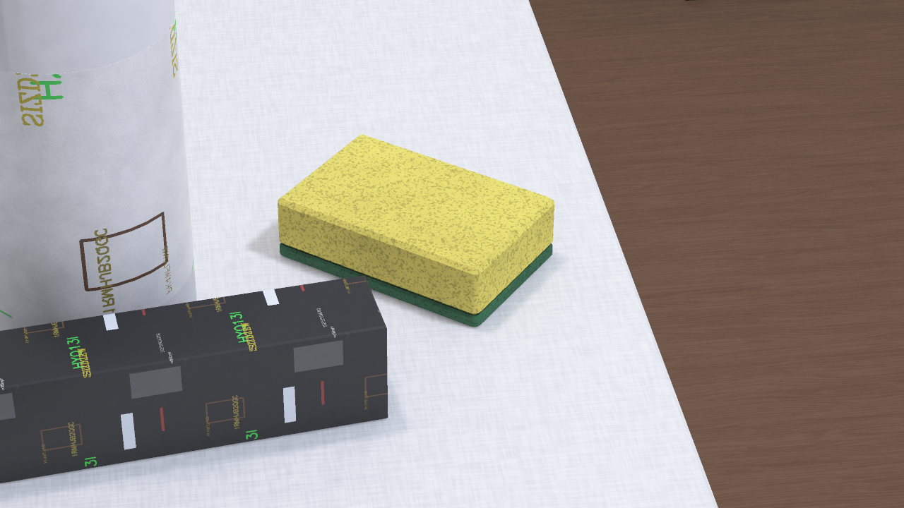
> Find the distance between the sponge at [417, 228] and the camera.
The sponge at [417, 228] sits about 90.8 cm away.
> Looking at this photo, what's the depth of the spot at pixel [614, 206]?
Around 255.6 cm.
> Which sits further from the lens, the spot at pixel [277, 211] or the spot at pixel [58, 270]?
The spot at pixel [277, 211], I'd say.
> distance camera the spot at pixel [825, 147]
That's 267.1 cm.
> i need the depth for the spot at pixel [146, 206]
The camera is 81.5 cm from the spot at pixel [146, 206].
